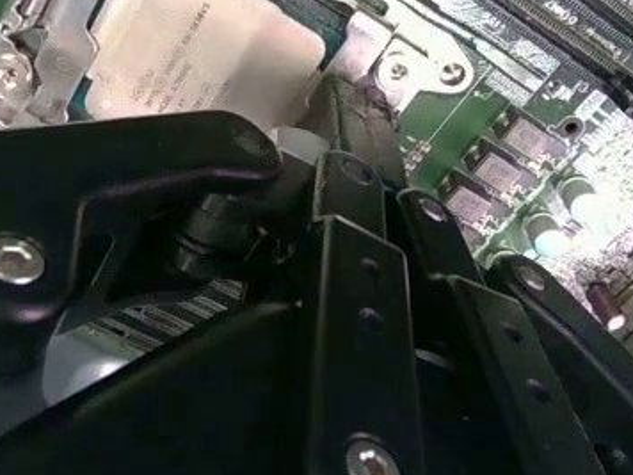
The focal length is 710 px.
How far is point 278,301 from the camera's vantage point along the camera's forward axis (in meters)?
0.098

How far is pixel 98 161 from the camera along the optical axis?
0.089 meters

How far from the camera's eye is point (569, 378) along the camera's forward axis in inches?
4.22

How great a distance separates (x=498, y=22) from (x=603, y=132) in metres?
0.040

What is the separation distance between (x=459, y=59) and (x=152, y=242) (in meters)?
0.084

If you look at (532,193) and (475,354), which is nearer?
(475,354)

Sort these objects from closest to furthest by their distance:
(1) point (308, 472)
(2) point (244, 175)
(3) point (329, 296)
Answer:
(1) point (308, 472)
(3) point (329, 296)
(2) point (244, 175)

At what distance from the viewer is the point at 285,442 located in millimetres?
70

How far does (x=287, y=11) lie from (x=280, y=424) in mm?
95

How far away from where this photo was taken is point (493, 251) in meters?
0.187

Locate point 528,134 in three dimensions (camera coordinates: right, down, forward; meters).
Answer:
(0.048, -0.024, 0.159)

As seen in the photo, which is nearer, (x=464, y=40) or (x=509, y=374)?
(x=509, y=374)

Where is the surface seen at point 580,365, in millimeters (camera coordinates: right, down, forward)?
(39, 19, 107)

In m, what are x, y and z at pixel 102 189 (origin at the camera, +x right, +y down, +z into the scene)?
(-0.026, -0.006, 0.086)

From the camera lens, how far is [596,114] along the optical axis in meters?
0.164

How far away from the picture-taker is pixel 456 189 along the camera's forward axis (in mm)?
168

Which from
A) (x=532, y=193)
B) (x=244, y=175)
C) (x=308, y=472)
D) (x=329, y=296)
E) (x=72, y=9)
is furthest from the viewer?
(x=532, y=193)

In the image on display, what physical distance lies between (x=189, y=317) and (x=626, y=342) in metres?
0.123

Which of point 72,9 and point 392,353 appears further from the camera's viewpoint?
point 72,9

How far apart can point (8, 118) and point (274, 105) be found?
0.062 metres

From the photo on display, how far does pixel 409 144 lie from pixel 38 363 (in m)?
0.112

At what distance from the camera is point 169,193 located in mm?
96

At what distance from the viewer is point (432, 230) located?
0.396ft
